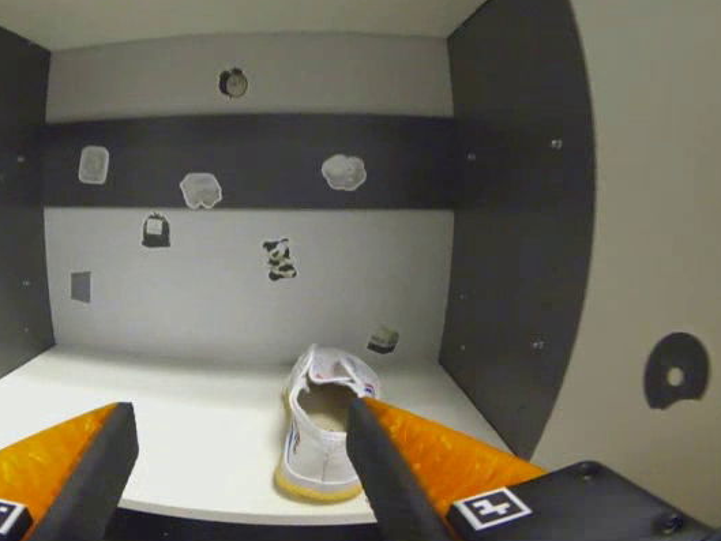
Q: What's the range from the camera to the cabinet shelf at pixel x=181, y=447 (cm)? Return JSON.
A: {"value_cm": 30.6}
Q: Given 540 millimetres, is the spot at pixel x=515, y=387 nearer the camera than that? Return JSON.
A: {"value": true}
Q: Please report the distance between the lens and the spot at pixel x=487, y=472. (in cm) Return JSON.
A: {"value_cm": 10.4}
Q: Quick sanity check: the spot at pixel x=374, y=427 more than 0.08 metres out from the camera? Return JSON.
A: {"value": true}
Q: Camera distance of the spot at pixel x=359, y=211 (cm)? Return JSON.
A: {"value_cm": 49.8}
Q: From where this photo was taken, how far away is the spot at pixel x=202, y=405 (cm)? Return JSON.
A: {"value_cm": 38.2}
